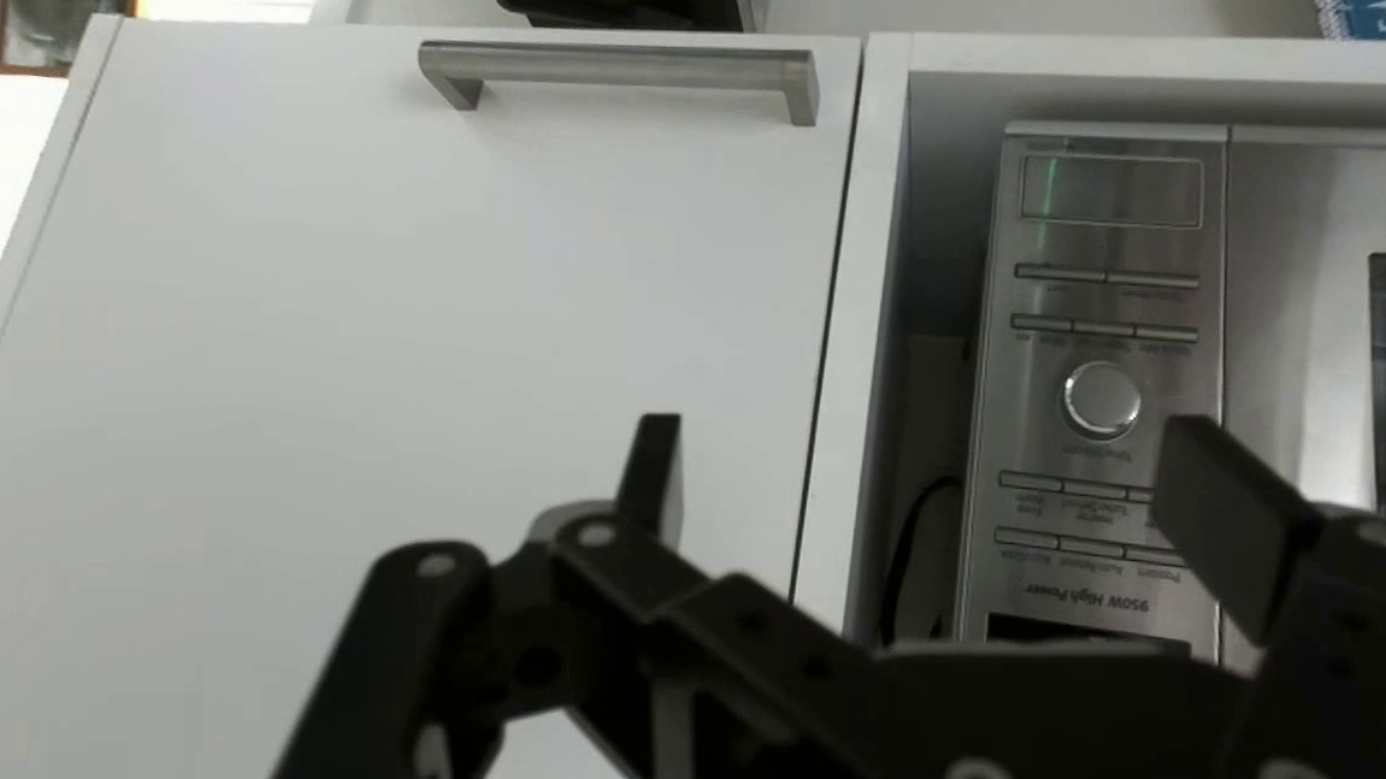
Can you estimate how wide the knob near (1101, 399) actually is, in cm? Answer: 2.8
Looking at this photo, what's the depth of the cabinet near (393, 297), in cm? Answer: 38.2
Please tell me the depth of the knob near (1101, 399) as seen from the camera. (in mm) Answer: 325
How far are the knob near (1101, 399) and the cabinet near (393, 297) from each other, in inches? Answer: 11.5
